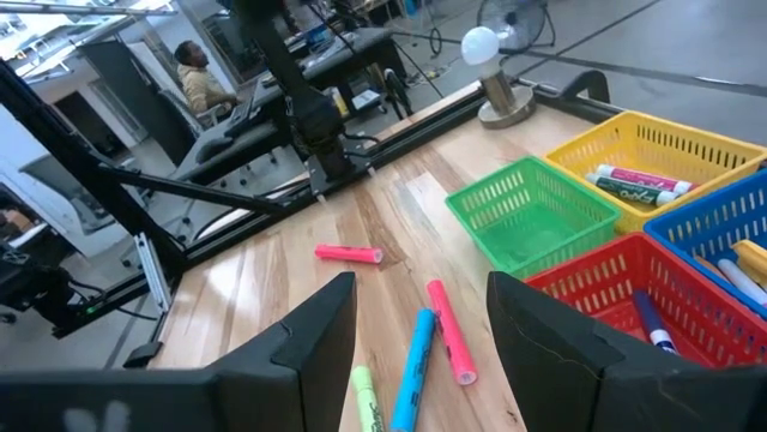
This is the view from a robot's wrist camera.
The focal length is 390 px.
- If a waterline drawn on the image rose steadily from its bottom edge, which of the blue marker at 409,396 or the magenta marker at 664,184 would it reach first?
- the blue marker
- If the robot turns its camera a little to the left, does the magenta marker at 664,184 move toward the middle of the view?
- no
- If the magenta marker at 664,184 stays put and the blue marker at 409,396 is nudged so they touch, which way is the blue marker at 409,396 nudged, right or left, as the camera sees it?
- right
